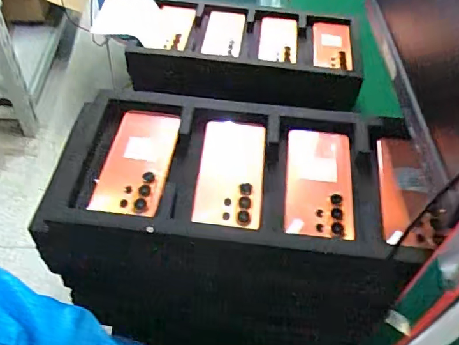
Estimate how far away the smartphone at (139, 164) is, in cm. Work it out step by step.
Opposite edges: (152, 112), (120, 214)
Physical span parallel to the image plane ~ 13.4 cm
Apparent span = sqrt((152 - 120)**2 + (214 - 112)**2) = 107 px
Focal length ~ 470 px
Distance from the camera = focal length * physical span / apparent span = 470 * 13.4 / 107 = 58.9 cm
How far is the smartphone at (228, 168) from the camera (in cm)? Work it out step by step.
Opposite edges: (237, 122), (224, 226)
Physical span parallel to the image plane ~ 13.1 cm
Apparent span = sqrt((237 - 224)**2 + (226 - 122)**2) = 105 px
Distance from the camera = focal length * physical span / apparent span = 470 * 13.1 / 105 = 58.6 cm
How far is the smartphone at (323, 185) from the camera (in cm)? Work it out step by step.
Opposite edges: (324, 132), (321, 237)
Physical span parallel to the image plane ~ 13.0 cm
Apparent span = sqrt((324 - 321)**2 + (237 - 132)**2) = 105 px
Distance from the camera = focal length * physical span / apparent span = 470 * 13.0 / 105 = 58.2 cm
